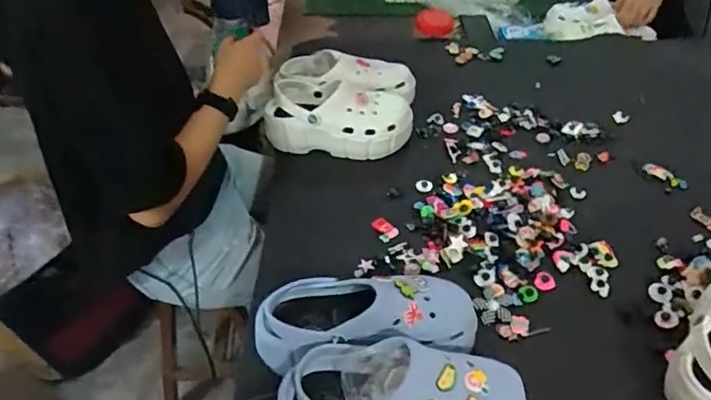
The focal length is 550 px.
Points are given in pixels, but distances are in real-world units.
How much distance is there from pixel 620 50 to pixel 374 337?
88.8 centimetres

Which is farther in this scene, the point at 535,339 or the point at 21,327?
the point at 21,327

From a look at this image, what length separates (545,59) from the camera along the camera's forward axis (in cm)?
112.7

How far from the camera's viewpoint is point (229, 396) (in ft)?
4.584

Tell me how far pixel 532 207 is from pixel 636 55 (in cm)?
52.3

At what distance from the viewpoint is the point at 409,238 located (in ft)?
2.575

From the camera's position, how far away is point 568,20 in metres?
1.347

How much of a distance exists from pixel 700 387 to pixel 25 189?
1.538m

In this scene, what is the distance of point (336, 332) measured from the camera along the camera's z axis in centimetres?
59.2

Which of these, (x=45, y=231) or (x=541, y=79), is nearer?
(x=541, y=79)

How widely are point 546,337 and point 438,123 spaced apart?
1.440ft

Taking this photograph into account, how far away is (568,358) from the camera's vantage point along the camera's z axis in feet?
2.158

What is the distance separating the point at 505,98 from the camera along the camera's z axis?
3.593ft

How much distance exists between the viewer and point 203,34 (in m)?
1.701

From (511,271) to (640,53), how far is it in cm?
67.0

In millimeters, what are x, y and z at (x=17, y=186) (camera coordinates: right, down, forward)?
(-902, -38, 1474)

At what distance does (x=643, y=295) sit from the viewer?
719 millimetres

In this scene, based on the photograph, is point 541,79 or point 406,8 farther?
point 406,8

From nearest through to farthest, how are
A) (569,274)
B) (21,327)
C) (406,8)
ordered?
(569,274)
(21,327)
(406,8)

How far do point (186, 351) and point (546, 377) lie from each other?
1.061 metres

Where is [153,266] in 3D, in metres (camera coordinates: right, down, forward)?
(-0.350, 0.115, 0.957)

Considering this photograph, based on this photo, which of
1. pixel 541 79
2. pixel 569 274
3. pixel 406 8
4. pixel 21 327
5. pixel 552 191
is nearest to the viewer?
pixel 569 274

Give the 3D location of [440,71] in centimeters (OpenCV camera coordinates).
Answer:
(17.6, -26.7, 113.0)
